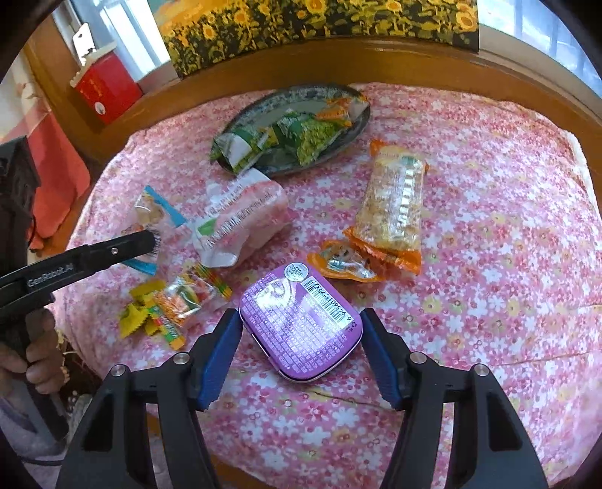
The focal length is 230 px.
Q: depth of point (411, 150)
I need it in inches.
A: 7 in
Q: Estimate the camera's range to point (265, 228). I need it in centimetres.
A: 14 cm
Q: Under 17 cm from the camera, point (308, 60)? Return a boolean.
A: false
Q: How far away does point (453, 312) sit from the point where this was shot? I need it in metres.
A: 0.11 m
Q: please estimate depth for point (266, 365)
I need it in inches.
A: 5 in
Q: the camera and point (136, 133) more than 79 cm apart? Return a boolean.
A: false
